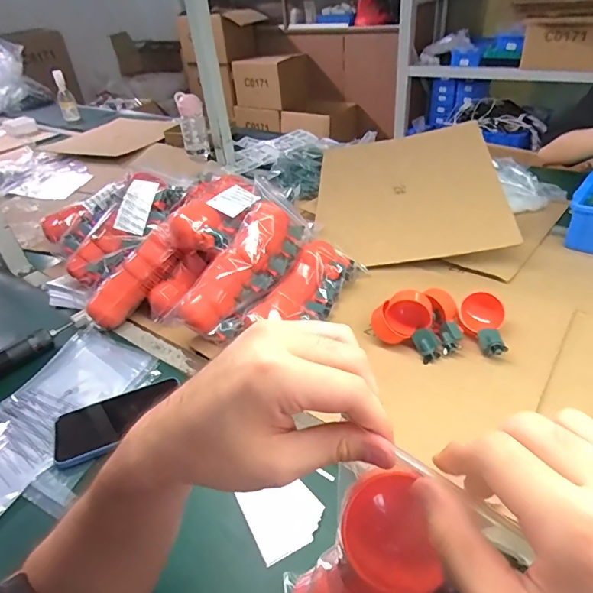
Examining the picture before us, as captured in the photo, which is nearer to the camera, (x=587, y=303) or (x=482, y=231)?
(x=587, y=303)

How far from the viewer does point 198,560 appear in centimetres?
40.7

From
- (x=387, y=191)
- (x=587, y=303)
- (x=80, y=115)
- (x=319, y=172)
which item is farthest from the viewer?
(x=80, y=115)

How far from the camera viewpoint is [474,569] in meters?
0.171

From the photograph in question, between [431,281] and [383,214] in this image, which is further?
[383,214]

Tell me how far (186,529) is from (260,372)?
29.8 cm

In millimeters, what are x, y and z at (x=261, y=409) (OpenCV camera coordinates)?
(-16, 54, 206)

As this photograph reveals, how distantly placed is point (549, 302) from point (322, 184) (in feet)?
1.802

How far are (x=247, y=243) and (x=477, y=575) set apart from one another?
547 mm

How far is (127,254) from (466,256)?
58.8 centimetres

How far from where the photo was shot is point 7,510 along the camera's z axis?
0.477 m

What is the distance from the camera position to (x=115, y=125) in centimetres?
169.0

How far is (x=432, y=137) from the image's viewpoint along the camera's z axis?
1.038m

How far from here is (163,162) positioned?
4.604 ft

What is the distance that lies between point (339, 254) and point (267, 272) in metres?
0.158

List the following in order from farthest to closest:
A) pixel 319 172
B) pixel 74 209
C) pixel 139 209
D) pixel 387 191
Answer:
pixel 319 172 → pixel 387 191 → pixel 74 209 → pixel 139 209

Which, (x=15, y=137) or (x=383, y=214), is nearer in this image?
(x=383, y=214)

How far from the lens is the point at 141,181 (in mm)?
761

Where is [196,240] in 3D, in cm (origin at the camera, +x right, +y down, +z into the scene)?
(-15.1, -8.5, 66.0)

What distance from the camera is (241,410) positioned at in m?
0.207

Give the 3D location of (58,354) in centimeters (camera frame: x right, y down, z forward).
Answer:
(-37.2, 9.0, 67.9)

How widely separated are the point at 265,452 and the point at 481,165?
35.08 inches

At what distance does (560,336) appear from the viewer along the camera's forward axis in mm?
610
